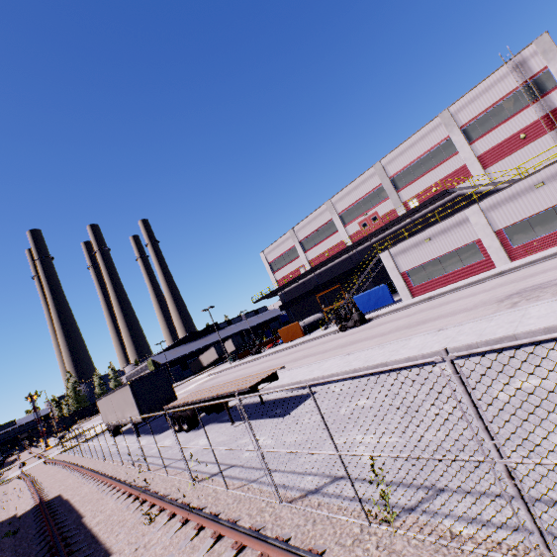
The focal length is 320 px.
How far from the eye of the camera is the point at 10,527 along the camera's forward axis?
13.2 metres

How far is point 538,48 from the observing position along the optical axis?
25.1m

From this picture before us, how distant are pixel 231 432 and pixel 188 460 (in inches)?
96.2

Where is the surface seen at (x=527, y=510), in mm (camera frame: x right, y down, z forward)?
(2265, 2112, 2912)

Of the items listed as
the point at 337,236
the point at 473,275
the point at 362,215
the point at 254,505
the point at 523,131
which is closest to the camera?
the point at 254,505

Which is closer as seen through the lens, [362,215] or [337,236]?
[362,215]

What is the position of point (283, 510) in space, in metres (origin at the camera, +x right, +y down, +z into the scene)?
(0.09, 4.10, 5.66)

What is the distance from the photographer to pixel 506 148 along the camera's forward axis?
2809 centimetres

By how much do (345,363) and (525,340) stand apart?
41.1ft

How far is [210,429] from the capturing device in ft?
52.4

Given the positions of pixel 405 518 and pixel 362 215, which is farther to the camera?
pixel 362 215

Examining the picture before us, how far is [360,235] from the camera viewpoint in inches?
1576

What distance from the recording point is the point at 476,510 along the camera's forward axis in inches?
157

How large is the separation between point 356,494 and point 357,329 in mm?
22579

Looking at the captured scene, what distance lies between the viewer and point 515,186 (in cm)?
2191

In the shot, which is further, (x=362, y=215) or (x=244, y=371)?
(x=362, y=215)

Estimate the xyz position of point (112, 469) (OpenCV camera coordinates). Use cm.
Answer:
(-780, 895, 1497)

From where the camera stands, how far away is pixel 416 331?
15.8 metres

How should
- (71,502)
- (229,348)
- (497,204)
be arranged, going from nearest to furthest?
(71,502) → (497,204) → (229,348)

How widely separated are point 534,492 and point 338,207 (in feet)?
130

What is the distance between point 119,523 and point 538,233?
90.1 feet

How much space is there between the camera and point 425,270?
90.6ft

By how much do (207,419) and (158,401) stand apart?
5.30 meters
